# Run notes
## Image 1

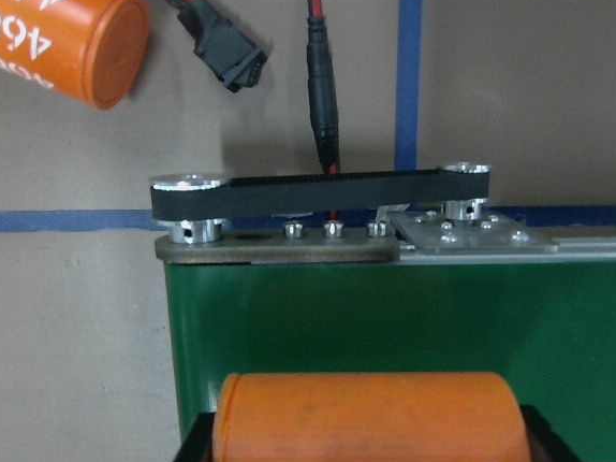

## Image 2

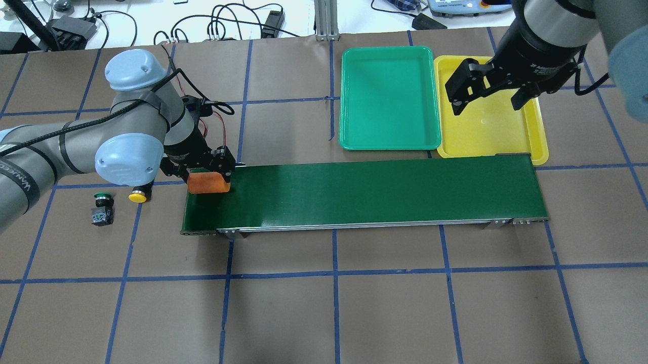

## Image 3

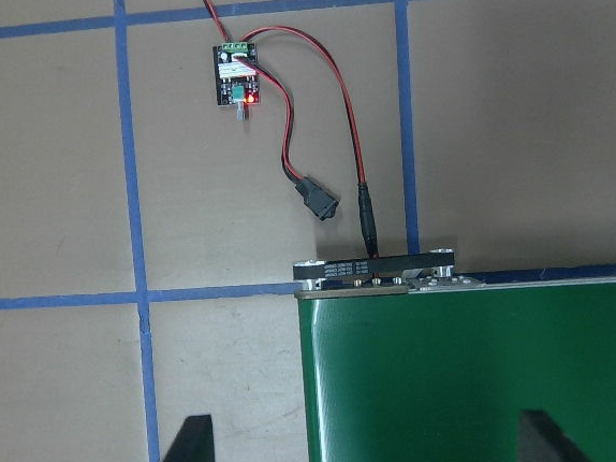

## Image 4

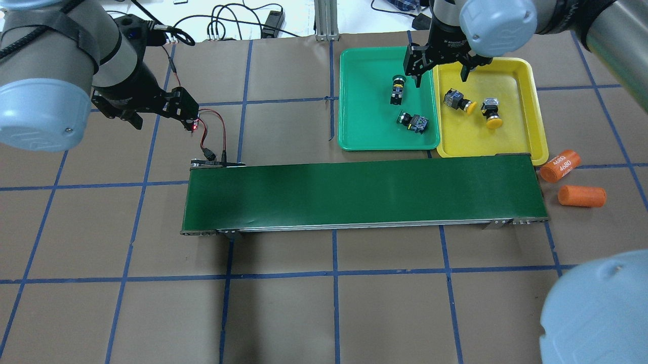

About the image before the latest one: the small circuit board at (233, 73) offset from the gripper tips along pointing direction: 0.273 m.
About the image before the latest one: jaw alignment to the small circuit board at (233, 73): Left by 0.089 m and up by 0.170 m.
